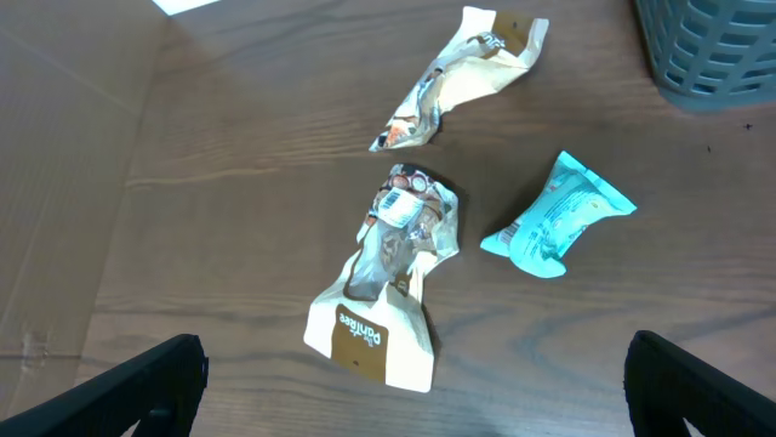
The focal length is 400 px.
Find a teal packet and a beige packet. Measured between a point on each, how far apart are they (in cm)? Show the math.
Teal packet: at (577, 199), depth ~ 34.8 cm
Beige packet: at (367, 328), depth ~ 37.6 cm
Gap across the image ~ 22.3 cm
Depth gap = 37.6 - 34.8 = 2.8 cm
Straight-line distance = sqrt(gap across the image**2 + depth gap**2) = sqrt(22.3**2 + 2.8**2) = 22.5 cm
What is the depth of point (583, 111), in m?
0.42
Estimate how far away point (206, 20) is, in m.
0.68
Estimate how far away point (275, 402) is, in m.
0.43
